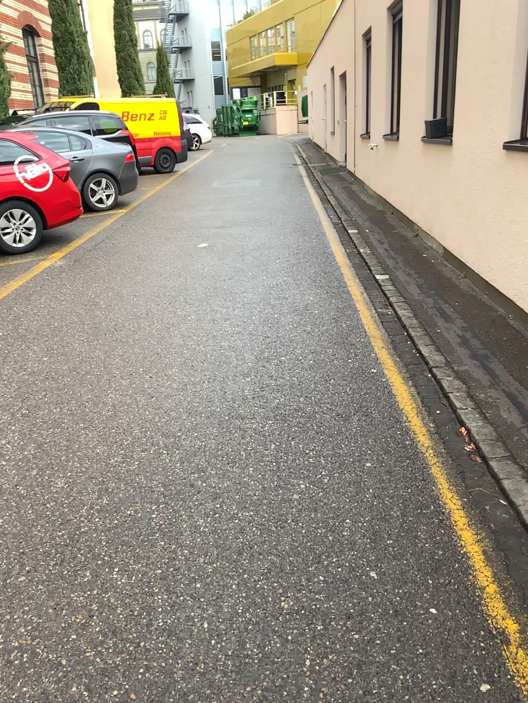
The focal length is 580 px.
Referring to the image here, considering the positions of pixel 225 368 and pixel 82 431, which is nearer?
pixel 82 431

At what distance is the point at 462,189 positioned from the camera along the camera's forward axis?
4875mm

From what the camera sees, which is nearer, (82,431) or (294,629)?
(294,629)

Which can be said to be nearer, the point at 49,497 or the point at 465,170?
the point at 49,497

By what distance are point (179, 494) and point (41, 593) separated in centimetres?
68

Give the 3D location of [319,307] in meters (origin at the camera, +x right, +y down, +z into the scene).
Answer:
(0.45, -0.29, 4.71)

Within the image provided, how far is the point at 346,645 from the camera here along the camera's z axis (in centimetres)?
179

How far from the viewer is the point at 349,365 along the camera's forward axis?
3.74m

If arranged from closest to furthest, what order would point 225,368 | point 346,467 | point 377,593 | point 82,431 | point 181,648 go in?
point 181,648 < point 377,593 < point 346,467 < point 82,431 < point 225,368

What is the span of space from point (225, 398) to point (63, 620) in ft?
5.36

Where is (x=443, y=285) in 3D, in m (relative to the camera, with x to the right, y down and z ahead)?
(1.54, -0.50, 5.00)

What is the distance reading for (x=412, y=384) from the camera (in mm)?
3471

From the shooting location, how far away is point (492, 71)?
4.16m

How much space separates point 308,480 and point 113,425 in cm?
111

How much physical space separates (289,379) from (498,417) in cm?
121

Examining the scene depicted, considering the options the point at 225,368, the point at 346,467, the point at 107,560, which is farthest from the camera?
the point at 225,368

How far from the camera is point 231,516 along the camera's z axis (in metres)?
2.38

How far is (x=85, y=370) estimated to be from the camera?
3.76 meters

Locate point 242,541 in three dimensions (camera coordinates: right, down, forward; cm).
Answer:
(-8, 76, 224)

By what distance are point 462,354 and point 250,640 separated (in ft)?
8.07

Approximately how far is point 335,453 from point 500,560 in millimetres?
904

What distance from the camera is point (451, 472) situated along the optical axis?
8.59 feet

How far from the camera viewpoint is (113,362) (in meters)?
3.87
